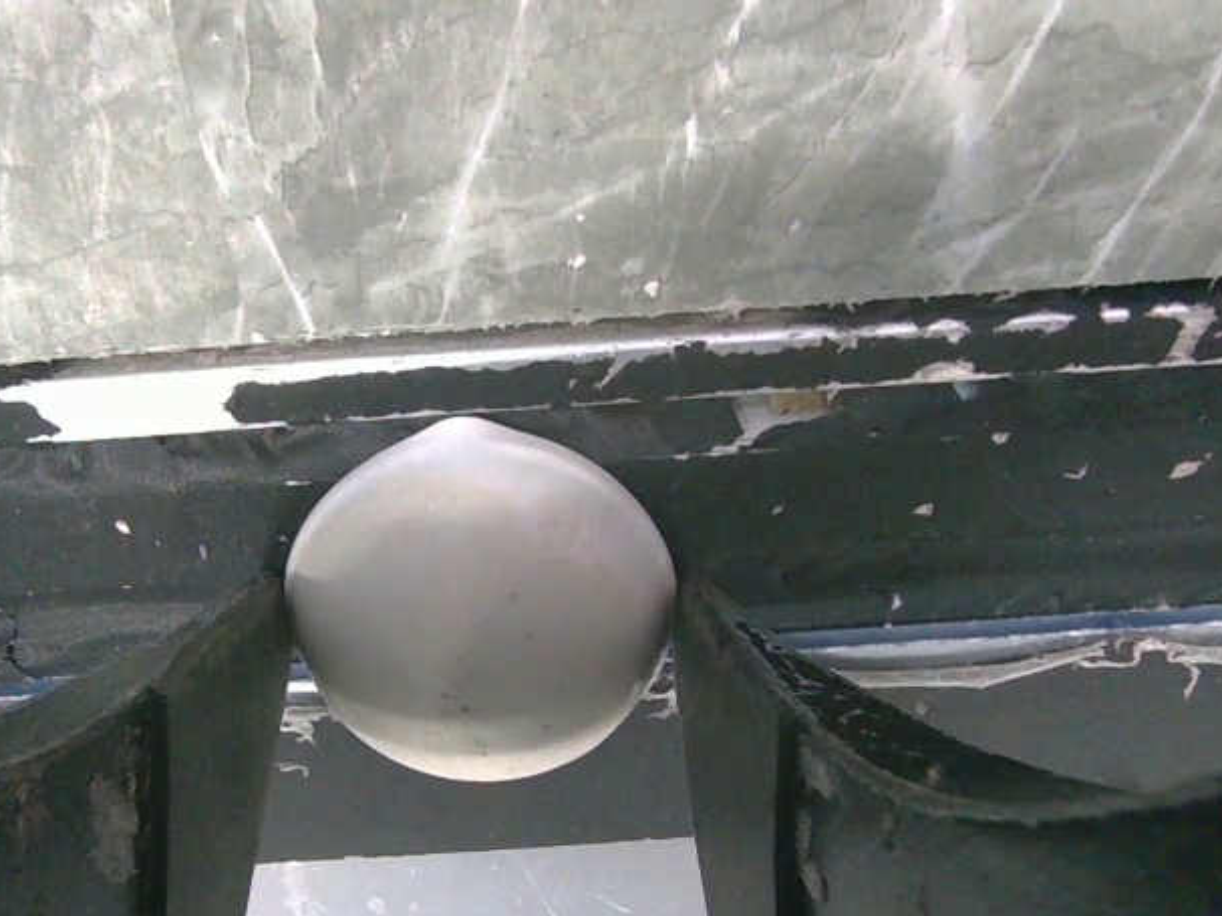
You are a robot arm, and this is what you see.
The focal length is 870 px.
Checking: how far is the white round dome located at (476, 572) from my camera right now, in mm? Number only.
131
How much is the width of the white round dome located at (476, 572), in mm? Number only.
59
